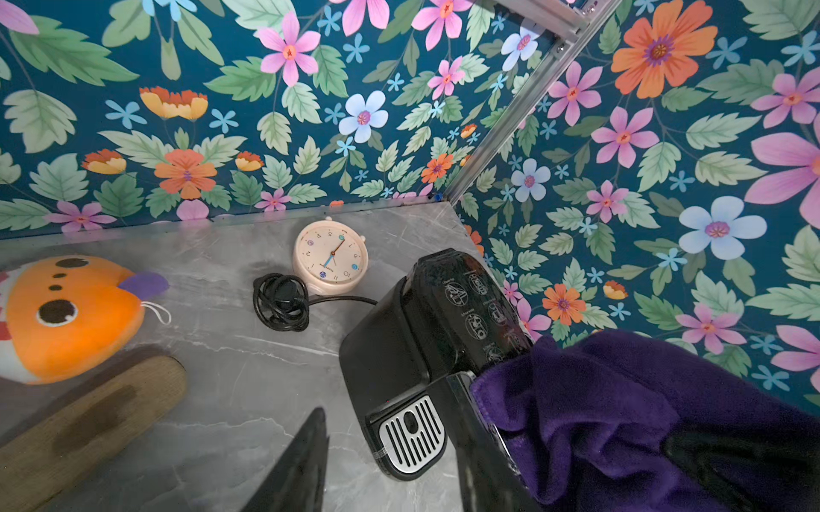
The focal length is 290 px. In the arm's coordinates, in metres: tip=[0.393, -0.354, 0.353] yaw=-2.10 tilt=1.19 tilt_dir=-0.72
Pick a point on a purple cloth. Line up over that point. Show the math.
Purple cloth: pixel (585, 408)
Going straight down, the gripper lands at: (274, 481)
Offset right in the picture: about 0.140 m
Offset up in the picture: about 0.022 m
Picture right, in the arm's axes = (cos(yaw), sin(yaw)) = (cos(-2.10), sin(-2.10)) = (-0.505, -0.863)
Picture up, in the arm's axes = (-sin(yaw), cos(yaw)) = (0.863, -0.505)
Move = offset right * picture right + offset up * picture up = 0.140 * (-0.505, -0.863) + 0.022 * (0.863, -0.505) = (-0.052, -0.132) m
New position = tip + move = (0.393, -0.354) + (-0.052, -0.132) = (0.341, -0.486) m
Length of the move = sqrt((-0.052)^2 + (-0.132)^2) = 0.142 m
Lined up already (within 0.02 m)? 0.142 >= 0.02, so no
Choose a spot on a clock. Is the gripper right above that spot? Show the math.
Clock: pixel (329, 251)
Going straight down, the gripper lands at: (274, 481)
Offset right in the picture: about 0.009 m
Offset up in the picture: about 0.296 m
Picture right, in the arm's axes = (cos(yaw), sin(yaw)) = (cos(-2.10), sin(-2.10)) = (-0.505, -0.863)
Picture up, in the arm's axes = (-sin(yaw), cos(yaw)) = (0.863, -0.505)
Move = offset right * picture right + offset up * picture up = 0.009 * (-0.505, -0.863) + 0.296 * (0.863, -0.505) = (0.251, -0.157) m
New position = tip + move = (0.393, -0.354) + (0.251, -0.157) = (0.644, -0.511) m
Length of the move = sqrt(0.251^2 + (-0.157)^2) = 0.296 m
Lined up (within 0.02 m)? 0.296 >= 0.02, so no
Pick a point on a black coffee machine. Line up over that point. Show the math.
Black coffee machine: pixel (442, 327)
Going straight down, the gripper lands at: (274, 481)
Offset right in the picture: about 0.097 m
Offset up in the picture: about 0.098 m
Picture right, in the arm's axes = (cos(yaw), sin(yaw)) = (cos(-2.10), sin(-2.10)) = (-0.505, -0.863)
Picture up, in the arm's axes = (-sin(yaw), cos(yaw)) = (0.863, -0.505)
Move = offset right * picture right + offset up * picture up = 0.097 * (-0.505, -0.863) + 0.098 * (0.863, -0.505) = (0.036, -0.133) m
New position = tip + move = (0.393, -0.354) + (0.036, -0.133) = (0.429, -0.487) m
Length of the move = sqrt(0.036^2 + (-0.133)^2) = 0.138 m
Lined up already (within 0.02 m)? 0.138 >= 0.02, so no
